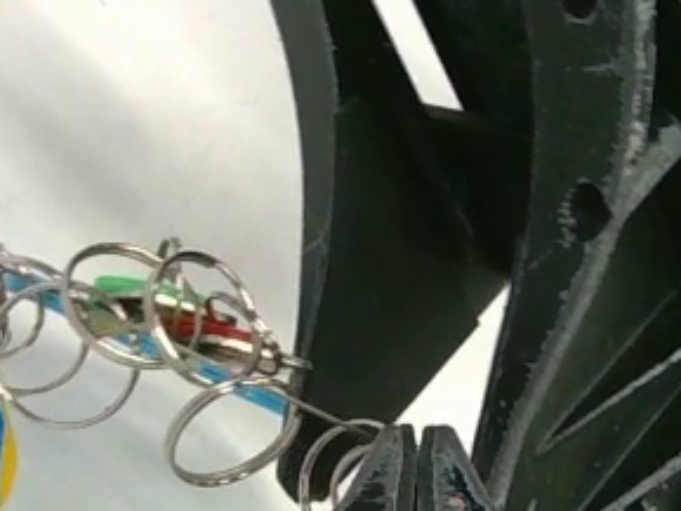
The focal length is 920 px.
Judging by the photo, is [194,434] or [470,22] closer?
[470,22]

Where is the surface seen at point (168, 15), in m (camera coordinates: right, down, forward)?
(-0.071, -0.100, 0.402)

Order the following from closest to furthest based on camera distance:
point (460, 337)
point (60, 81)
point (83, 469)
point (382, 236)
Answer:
point (382, 236) → point (460, 337) → point (83, 469) → point (60, 81)

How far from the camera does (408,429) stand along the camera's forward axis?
14.1 cm

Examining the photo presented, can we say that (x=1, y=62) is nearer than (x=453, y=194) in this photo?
No

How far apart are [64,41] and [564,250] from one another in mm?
270

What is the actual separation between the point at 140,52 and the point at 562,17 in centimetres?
27.4

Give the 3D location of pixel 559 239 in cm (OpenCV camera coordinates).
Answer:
(3.5, -0.3, 14.4)

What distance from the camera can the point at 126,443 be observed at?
0.923 feet

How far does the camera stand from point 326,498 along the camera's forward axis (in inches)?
8.15

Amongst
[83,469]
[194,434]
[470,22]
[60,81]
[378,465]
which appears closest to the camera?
[378,465]

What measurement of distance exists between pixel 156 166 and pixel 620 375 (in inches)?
9.01

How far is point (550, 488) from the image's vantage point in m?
0.160

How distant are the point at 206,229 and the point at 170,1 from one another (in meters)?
0.118

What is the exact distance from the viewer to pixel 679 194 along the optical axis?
153 millimetres

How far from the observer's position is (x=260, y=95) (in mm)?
404

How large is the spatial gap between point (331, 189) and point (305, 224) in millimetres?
11

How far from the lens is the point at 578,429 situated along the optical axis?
0.160 metres

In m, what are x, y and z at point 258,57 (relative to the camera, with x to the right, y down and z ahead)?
(-0.035, -0.086, 0.418)

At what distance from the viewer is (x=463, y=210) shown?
217 millimetres

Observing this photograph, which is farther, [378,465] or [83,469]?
[83,469]

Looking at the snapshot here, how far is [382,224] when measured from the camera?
0.666ft

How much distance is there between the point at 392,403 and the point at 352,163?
57mm
